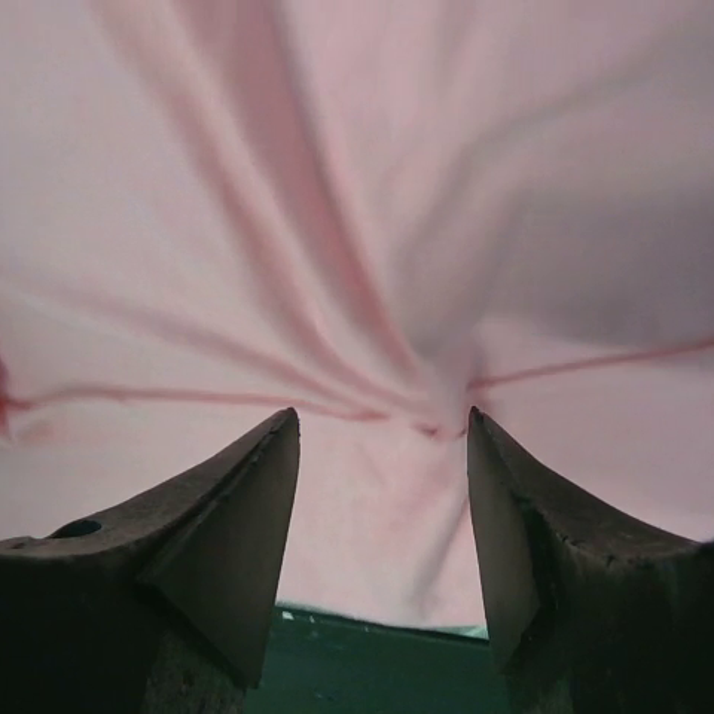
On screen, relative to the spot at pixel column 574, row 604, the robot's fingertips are higher.
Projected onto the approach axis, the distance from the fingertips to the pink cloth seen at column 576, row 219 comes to 0.048 m.
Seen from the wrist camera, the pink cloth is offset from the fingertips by 0.052 m right.
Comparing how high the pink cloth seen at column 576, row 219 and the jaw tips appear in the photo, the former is higher.
